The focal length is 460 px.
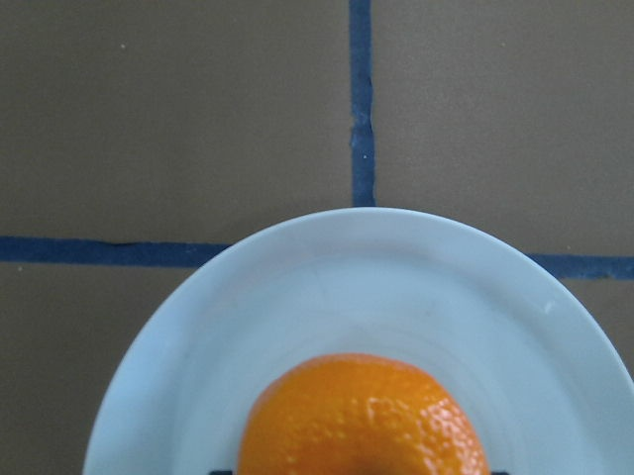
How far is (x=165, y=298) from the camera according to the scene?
0.176 meters

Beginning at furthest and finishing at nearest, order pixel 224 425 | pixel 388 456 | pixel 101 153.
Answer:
pixel 101 153
pixel 224 425
pixel 388 456

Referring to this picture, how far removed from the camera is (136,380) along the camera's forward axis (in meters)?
0.157

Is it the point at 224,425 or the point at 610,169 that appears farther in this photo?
the point at 610,169

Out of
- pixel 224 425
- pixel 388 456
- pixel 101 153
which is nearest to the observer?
pixel 388 456

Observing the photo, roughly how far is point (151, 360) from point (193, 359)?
0.014m

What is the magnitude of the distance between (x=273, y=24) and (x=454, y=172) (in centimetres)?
10.3

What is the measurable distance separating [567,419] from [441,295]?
6.4cm

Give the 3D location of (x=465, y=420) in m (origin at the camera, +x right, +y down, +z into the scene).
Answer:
(0.049, 0.061, 0.152)

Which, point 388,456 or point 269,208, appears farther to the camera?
point 269,208

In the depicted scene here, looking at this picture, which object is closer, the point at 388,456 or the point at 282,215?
the point at 388,456

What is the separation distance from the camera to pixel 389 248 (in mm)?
172

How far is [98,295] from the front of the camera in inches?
6.85

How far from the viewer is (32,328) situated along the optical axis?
17.0cm

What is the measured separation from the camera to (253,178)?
7.38 inches

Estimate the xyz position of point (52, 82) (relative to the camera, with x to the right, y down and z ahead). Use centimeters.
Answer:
(-11.1, -6.4, 19.0)

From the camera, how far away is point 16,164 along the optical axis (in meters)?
0.182

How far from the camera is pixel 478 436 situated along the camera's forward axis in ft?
0.554

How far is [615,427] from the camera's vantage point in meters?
0.164

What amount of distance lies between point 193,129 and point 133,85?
32 mm

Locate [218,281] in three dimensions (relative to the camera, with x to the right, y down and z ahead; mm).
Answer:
(-35, 16, 162)

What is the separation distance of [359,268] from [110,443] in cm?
10.5

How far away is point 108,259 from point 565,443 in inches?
7.30
